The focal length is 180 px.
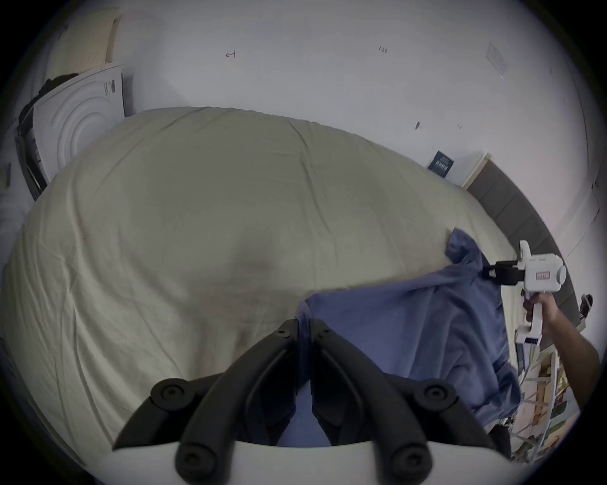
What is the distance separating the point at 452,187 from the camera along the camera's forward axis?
29.43 inches

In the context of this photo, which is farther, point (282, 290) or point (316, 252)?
point (316, 252)

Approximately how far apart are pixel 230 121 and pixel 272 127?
0.475ft

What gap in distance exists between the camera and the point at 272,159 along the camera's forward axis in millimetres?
356

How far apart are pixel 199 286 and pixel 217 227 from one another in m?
0.08

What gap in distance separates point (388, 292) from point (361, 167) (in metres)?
0.37

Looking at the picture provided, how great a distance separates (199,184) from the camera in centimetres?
25.8

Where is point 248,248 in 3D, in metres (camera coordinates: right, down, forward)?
(-0.067, 0.006, 0.215)

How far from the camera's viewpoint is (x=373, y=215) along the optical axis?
1.066ft

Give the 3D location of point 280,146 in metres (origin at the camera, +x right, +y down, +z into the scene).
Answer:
(-0.059, -0.247, 0.411)

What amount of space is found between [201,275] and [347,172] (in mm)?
379

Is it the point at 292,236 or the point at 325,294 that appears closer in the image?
the point at 325,294

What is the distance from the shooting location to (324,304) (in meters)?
0.19

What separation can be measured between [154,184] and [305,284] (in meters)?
0.31

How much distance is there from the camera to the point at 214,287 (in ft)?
0.57

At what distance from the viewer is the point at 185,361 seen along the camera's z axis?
0.398 ft

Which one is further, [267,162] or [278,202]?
[267,162]

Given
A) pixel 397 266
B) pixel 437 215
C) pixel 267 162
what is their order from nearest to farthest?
1. pixel 397 266
2. pixel 267 162
3. pixel 437 215

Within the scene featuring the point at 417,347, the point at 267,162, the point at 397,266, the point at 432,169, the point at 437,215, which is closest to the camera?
the point at 417,347

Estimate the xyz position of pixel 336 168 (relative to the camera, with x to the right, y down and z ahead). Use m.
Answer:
(0.078, -0.180, 0.405)

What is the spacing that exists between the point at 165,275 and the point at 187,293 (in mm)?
37

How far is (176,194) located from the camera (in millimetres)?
234

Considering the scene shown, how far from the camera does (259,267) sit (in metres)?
0.20
